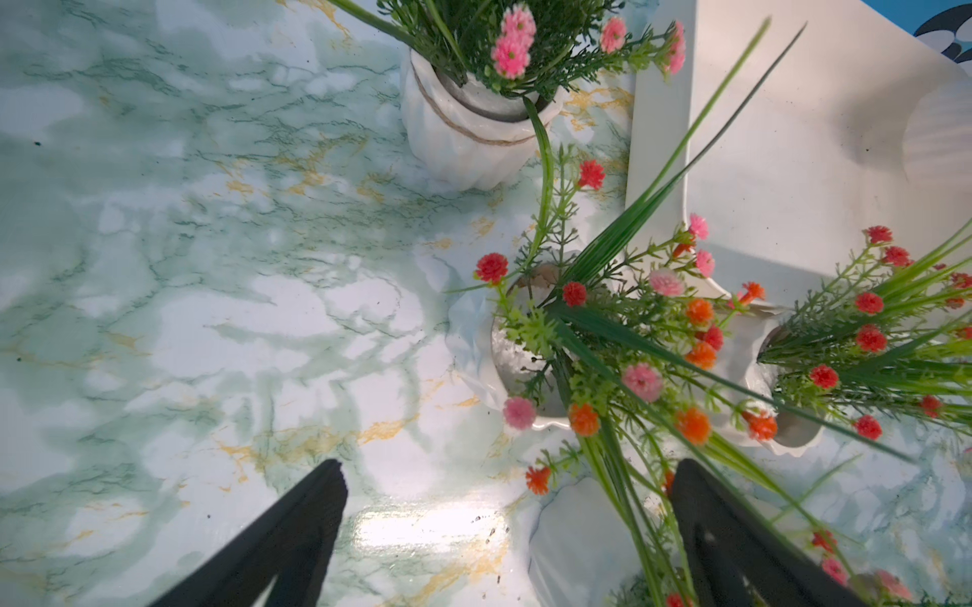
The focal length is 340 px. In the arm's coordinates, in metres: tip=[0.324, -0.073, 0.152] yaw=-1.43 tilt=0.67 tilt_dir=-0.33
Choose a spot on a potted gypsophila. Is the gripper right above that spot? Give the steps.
Potted gypsophila: pixel (497, 53)
Where the gripper would land: (431, 392)
Gap right in the image ≈ -0.005 m (measured in the arm's xy plane; from this camera angle, the point appears right of the landing spot)
Gap up in the image ≈ 0.111 m
Image right, in the arm's axes = (cos(yaw), sin(yaw)) = (cos(-1.43), sin(-1.43)) = (0.140, -0.990)
Image up, in the arm's axes = (-sin(yaw), cos(yaw)) = (0.990, 0.140)
Move = gap right * image right + gap up * image up = -0.005 * (0.140, -0.990) + 0.111 * (0.990, 0.140) = (0.109, 0.020) m
Goal = tip + move = (0.324, -0.073) + (0.109, 0.020) = (0.433, -0.053) m
Length of the move = sqrt(0.109^2 + 0.020^2) = 0.111 m
Lined up (within 0.02 m)? 0.111 >= 0.02, so no
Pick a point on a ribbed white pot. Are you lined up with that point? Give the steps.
Ribbed white pot: pixel (474, 150)
Where the gripper would land: (431, 392)
Gap right in the image ≈ 0.011 m
Gap up in the image ≈ 0.128 m
Image right, in the arm's axes = (cos(yaw), sin(yaw)) = (cos(-1.43), sin(-1.43)) = (0.140, -0.990)
Image up, in the arm's axes = (-sin(yaw), cos(yaw)) = (0.990, 0.140)
Move = gap right * image right + gap up * image up = 0.011 * (0.140, -0.990) + 0.128 * (0.990, 0.140) = (0.128, 0.007) m
Goal = tip + move = (0.324, -0.073) + (0.128, 0.007) = (0.452, -0.066) m
Length of the move = sqrt(0.128^2 + 0.007^2) = 0.128 m
Lined up (within 0.02 m)? 0.128 >= 0.02, so no
